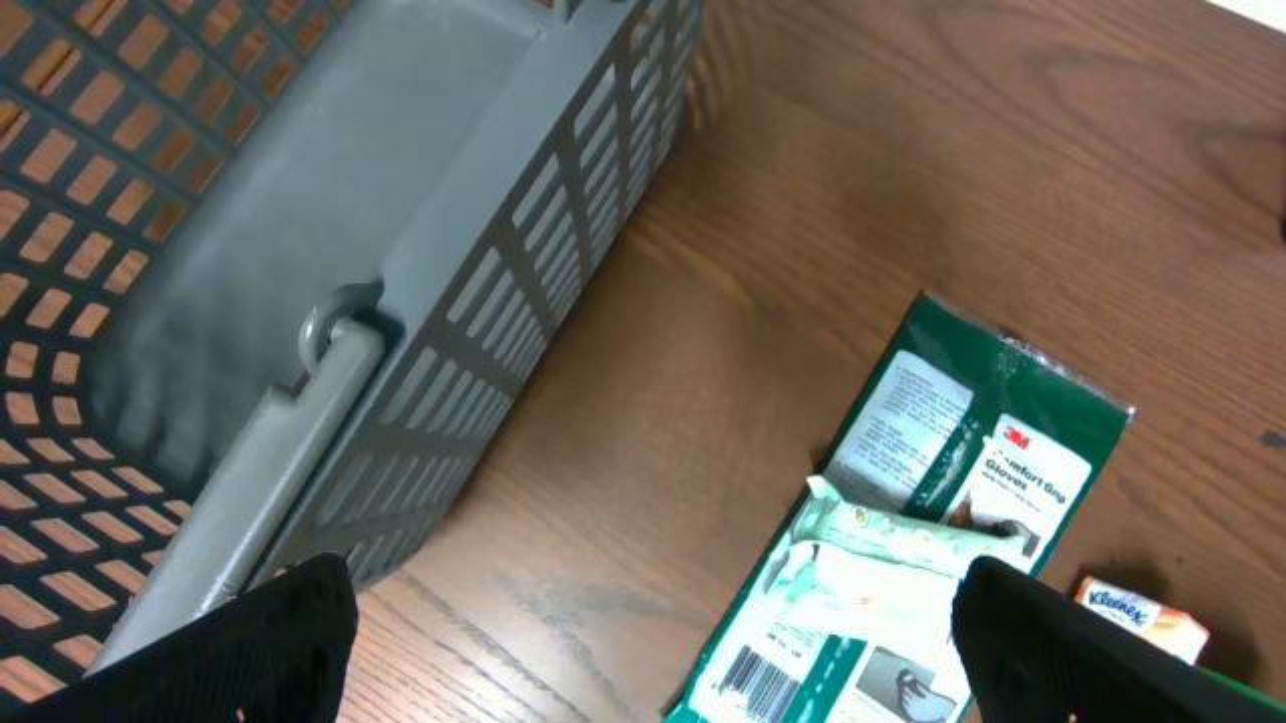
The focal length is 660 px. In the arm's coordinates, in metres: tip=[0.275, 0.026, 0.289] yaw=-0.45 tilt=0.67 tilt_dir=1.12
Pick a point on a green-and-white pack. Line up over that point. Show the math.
Green-and-white pack: pixel (971, 448)
Going straight down, the gripper lands at: (643, 528)
Gap right in the picture: about 0.190 m
Gap up in the picture: about 0.047 m
Picture right, in the arm's axes = (cos(yaw), sin(yaw)) = (cos(-0.45), sin(-0.45)) = (0.900, -0.435)
Picture up, in the arm's axes = (-sin(yaw), cos(yaw)) = (0.435, 0.900)
Move = gap right * picture right + gap up * picture up = 0.190 * (0.900, -0.435) + 0.047 * (0.435, 0.900) = (0.191, -0.040) m
Goal = tip + move = (0.275, 0.026) + (0.191, -0.040) = (0.466, -0.014) m
Distance to move = sqrt(0.191^2 + (-0.040)^2) = 0.195 m
Lined up before moving (within 0.02 m)? 0.195 >= 0.02, so no
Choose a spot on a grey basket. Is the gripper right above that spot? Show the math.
Grey basket: pixel (302, 258)
Going straight down, the gripper lands at: (643, 528)
Gap right in the picture: about -0.214 m
Gap up in the picture: about 0.162 m
Picture right, in the arm's axes = (cos(yaw), sin(yaw)) = (cos(-0.45), sin(-0.45)) = (0.900, -0.435)
Picture up, in the arm's axes = (-sin(yaw), cos(yaw)) = (0.435, 0.900)
Move = gap right * picture right + gap up * picture up = -0.214 * (0.900, -0.435) + 0.162 * (0.435, 0.900) = (-0.122, 0.239) m
Goal = tip + move = (0.275, 0.026) + (-0.122, 0.239) = (0.153, 0.265) m
Distance to move = sqrt((-0.122)^2 + 0.239^2) = 0.268 m
Lined up (within 0.02 m)? 0.268 >= 0.02, so no
